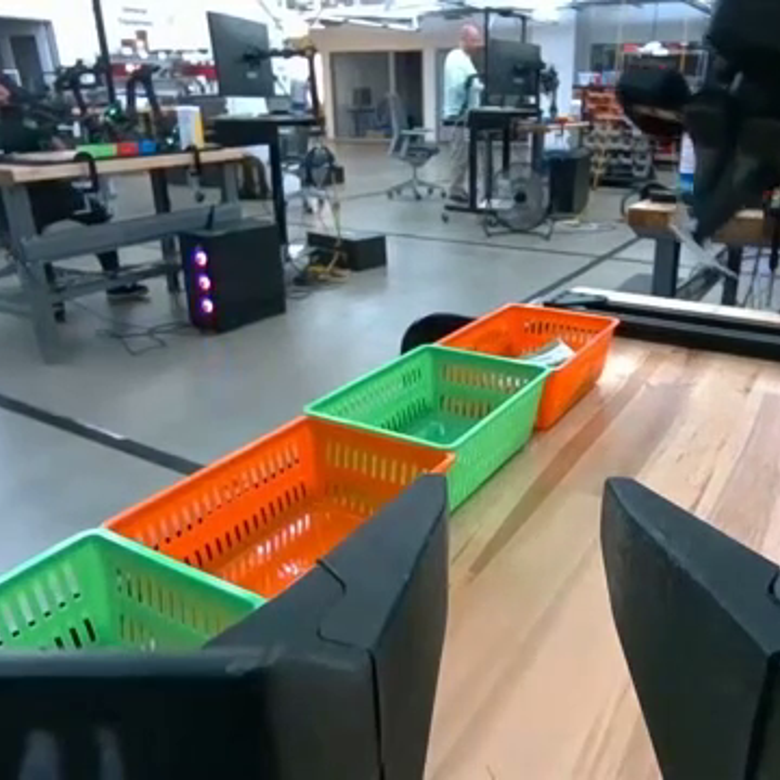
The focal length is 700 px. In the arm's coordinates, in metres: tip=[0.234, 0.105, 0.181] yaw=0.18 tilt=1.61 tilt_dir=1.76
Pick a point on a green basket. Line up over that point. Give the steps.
Green basket: at (100, 596)
Going straight down, the gripper lands: below the image
Offset right in the image: about -0.182 m
Offset up in the image: about 0.177 m
Image right, in the arm's axes = (cos(yaw), sin(yaw)) = (cos(0.18), sin(0.18)) = (0.984, 0.179)
Image up, in the arm's axes = (-sin(yaw), cos(yaw)) = (-0.179, 0.984)
Move = offset right * image right + offset up * image up = -0.182 * (0.984, 0.179) + 0.177 * (-0.179, 0.984) = (-0.211, 0.142) m
Goal = tip + move = (0.234, 0.105) + (-0.211, 0.142) = (0.023, 0.247) m
Length of the move = sqrt((-0.211)^2 + 0.142^2) = 0.254 m
Lined up before moving (within 0.02 m)? 0.254 >= 0.02, so no
